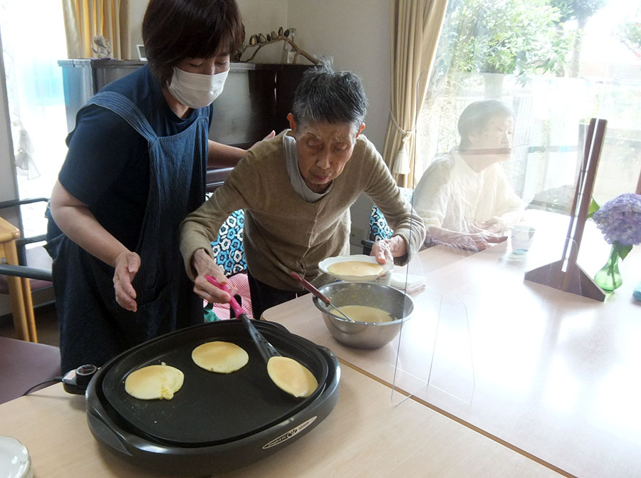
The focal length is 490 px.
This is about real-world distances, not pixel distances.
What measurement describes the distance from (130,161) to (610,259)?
1.38 metres

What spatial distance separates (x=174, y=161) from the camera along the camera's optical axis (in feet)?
4.25

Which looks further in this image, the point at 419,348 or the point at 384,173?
the point at 384,173

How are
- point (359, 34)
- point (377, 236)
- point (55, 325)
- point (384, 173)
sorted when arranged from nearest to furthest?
point (384, 173) → point (377, 236) → point (55, 325) → point (359, 34)

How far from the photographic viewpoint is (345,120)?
49.7 inches

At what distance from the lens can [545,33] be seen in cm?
127

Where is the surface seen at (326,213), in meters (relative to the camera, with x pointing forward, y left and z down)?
(1.49, -0.02, -0.08)

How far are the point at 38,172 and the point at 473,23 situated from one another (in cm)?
279

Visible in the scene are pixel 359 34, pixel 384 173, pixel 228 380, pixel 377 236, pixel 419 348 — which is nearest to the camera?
pixel 228 380

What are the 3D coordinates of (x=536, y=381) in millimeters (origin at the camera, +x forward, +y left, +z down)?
(1063, -472, 311)

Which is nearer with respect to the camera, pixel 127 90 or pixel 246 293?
pixel 127 90

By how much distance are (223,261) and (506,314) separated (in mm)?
1368

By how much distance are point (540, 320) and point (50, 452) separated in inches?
43.8

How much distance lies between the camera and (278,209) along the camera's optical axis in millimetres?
1445

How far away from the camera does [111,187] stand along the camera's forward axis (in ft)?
4.04

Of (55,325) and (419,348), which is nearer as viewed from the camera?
(419,348)

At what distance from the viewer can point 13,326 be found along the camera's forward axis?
2.96 meters

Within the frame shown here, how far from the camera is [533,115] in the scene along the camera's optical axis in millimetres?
1088

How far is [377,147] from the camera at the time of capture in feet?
12.3

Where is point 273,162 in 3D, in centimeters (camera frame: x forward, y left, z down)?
(141, 14, -22)

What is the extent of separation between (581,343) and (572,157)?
45cm

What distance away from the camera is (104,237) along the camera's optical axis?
1118mm

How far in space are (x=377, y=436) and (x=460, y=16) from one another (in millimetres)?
2925
